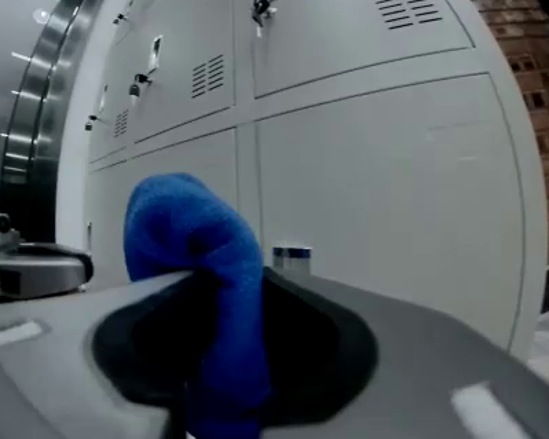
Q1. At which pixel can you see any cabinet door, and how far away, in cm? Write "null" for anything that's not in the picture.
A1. 387,201, 19 centimeters

